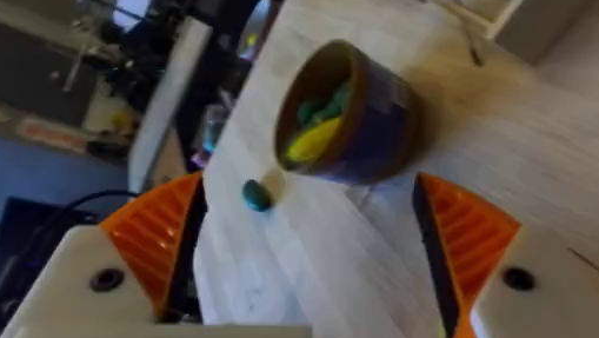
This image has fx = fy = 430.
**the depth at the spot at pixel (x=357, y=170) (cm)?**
40.4 cm

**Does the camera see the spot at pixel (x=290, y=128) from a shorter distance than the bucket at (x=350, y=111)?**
no

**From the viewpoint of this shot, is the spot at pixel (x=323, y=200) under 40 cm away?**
no

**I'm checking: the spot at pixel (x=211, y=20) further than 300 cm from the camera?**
no

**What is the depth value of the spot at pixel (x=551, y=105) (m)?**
0.309 m

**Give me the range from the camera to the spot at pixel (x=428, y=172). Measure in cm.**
39.3 cm

